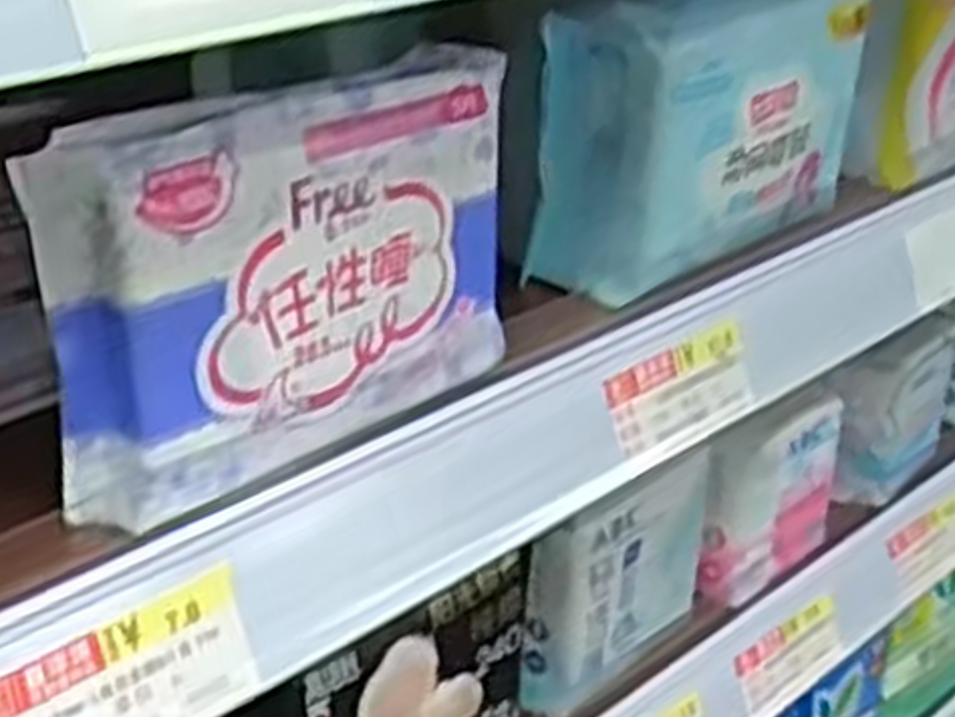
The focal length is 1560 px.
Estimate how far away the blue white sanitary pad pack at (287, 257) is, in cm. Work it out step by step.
Endpoints: (50, 339), (496, 241)
Actual span ≈ 10.5 cm
Span in pixels = √((496 - 50)² + (339 - 241)²) = 457 px
Distance from the camera = focal length × actual span / span in pixels = 1560 × 10.5 / 457 = 35.8 cm
